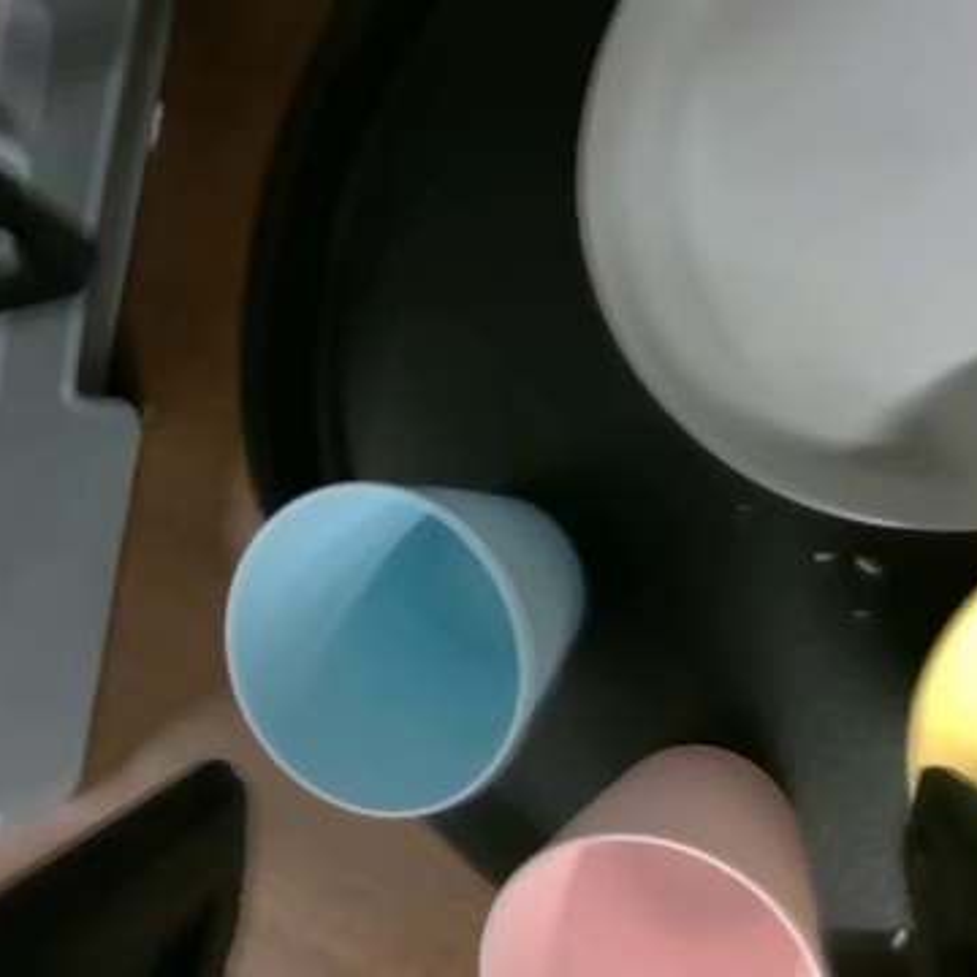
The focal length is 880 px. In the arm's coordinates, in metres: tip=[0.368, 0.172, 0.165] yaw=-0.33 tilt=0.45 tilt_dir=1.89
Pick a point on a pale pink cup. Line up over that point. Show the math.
Pale pink cup: at (666, 894)
Going straight down, the gripper lands at: (736, 568)
Gap right in the image ≈ -0.017 m
Gap up in the image ≈ -0.097 m
Image right, in the arm's axes = (cos(yaw), sin(yaw)) = (cos(-0.33), sin(-0.33)) = (0.946, -0.324)
Image up, in the arm's axes = (-sin(yaw), cos(yaw)) = (0.324, 0.946)
Move = gap right × image right + gap up × image up = -0.017 × (0.946, -0.324) + (-0.097) × (0.324, 0.946) = (-0.048, -0.086) m
Goal = tip + move = (0.368, 0.172) + (-0.048, -0.086) = (0.320, 0.086) m
Distance to move = √((-0.048)² + (-0.086)²) = 0.098 m
Lined up before moving (within 0.02 m)? 0.098 ≥ 0.02, so no
